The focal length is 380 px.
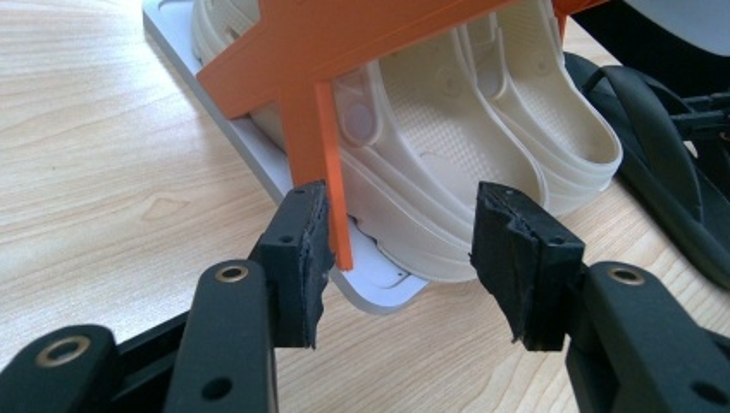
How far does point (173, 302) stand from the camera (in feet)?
0.530

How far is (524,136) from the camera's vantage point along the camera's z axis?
222 mm

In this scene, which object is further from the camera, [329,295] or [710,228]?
[710,228]

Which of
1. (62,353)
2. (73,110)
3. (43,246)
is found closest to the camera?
(62,353)

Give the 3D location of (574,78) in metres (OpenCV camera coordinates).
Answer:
(0.202, -0.124, 0.359)

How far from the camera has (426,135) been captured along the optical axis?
21.3 cm

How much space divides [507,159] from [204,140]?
0.169 meters

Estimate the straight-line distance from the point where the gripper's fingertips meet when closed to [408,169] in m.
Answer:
0.060

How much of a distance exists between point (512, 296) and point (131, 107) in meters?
0.217

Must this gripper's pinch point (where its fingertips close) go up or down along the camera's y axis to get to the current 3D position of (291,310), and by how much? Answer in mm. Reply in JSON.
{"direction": "down", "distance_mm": 20}

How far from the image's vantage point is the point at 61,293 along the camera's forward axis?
0.489 ft

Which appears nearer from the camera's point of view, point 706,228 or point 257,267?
point 257,267

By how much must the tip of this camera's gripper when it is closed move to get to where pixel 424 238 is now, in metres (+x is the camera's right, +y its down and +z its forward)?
(0.018, 0.013, 0.062)

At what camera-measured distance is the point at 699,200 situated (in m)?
0.312

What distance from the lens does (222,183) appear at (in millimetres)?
201

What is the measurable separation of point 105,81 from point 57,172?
2.58 inches

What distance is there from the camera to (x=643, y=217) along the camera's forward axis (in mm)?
326

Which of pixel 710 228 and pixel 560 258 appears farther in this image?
pixel 710 228

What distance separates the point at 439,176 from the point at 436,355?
93 mm

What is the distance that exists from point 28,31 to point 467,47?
0.247 meters

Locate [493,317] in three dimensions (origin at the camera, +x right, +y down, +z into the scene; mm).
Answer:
(74, 64, 215)

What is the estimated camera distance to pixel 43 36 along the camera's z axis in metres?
0.211

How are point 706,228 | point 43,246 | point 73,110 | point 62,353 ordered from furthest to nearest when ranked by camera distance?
1. point 706,228
2. point 73,110
3. point 43,246
4. point 62,353

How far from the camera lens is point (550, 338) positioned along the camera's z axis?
0.080 metres

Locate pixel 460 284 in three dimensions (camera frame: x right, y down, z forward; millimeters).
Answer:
(56, 46, 219)

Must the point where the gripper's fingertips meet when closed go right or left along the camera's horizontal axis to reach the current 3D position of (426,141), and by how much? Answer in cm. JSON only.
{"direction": "right", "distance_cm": 2.4}
